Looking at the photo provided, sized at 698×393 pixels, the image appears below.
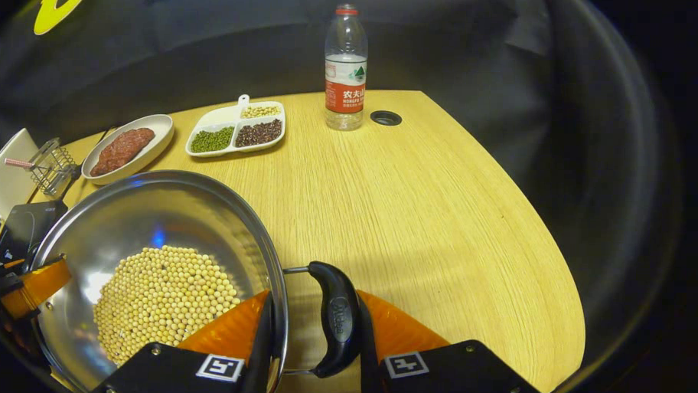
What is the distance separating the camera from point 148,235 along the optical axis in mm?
181

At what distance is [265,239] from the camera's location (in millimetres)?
136

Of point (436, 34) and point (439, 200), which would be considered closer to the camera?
point (439, 200)

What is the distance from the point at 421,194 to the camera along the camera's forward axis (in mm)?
285

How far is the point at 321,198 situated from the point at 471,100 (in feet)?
1.670

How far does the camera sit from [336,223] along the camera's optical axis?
0.249m

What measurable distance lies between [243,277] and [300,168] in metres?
0.178

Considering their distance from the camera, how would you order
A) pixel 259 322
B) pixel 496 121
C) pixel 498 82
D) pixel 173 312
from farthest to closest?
pixel 496 121 > pixel 498 82 > pixel 173 312 > pixel 259 322

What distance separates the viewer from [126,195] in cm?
16.3

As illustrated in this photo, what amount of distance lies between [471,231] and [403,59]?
0.412m

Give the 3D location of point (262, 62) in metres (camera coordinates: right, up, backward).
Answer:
(-0.156, 0.298, -0.392)

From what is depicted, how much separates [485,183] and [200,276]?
1.178 feet

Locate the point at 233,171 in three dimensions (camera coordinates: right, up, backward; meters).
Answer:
(-0.150, 0.037, -0.294)

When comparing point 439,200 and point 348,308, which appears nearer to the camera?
point 348,308

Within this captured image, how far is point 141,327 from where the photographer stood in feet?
0.412

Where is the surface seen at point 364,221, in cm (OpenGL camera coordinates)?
(1.7, -2.9, -25.2)

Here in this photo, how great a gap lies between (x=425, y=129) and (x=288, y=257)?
32.1 cm

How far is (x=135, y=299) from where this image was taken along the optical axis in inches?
5.63

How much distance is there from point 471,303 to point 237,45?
0.562 meters

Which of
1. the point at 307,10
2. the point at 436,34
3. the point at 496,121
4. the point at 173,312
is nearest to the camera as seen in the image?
the point at 173,312

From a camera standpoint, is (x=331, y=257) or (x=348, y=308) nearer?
(x=348, y=308)

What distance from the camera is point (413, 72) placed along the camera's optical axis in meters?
0.467

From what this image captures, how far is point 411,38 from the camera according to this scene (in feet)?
1.307
